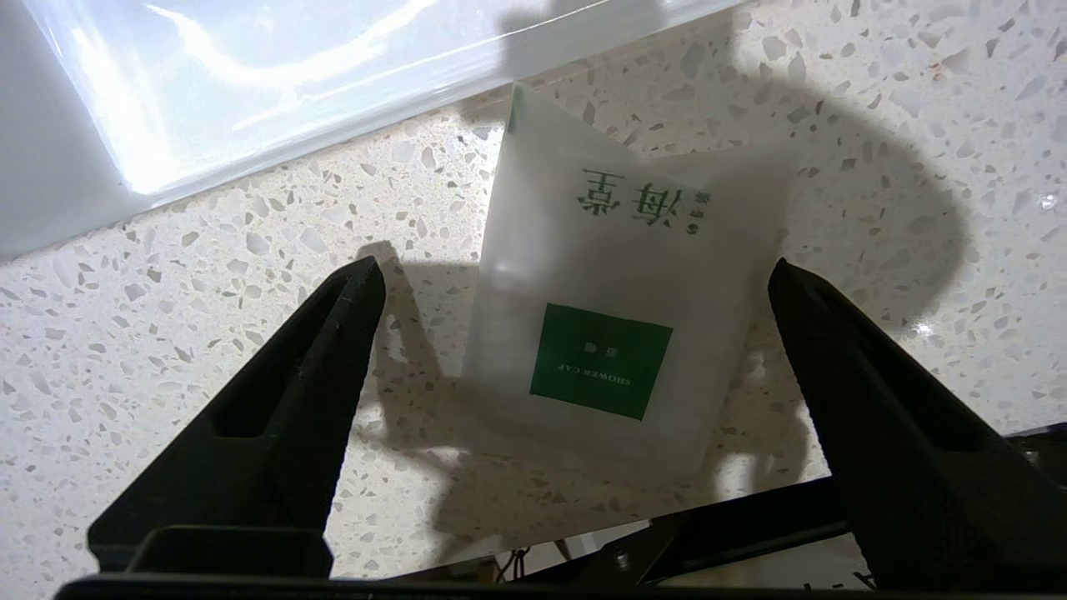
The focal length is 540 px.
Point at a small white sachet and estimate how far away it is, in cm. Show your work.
Position in the image: (617, 317)
Endpoints: (480, 264), (747, 325)
Size in the image = √((747 - 480)² + (325 - 264)²) = 274 px
True size ≈ 6.8 cm
Distance from the camera = focal length × true size / size in the image = 540 × 6.8 / 274 = 13.4 cm
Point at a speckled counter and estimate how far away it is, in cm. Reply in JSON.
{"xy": [167, 333], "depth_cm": 14.5}
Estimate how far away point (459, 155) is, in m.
0.126
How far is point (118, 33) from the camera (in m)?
0.120
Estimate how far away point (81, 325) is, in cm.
14.4
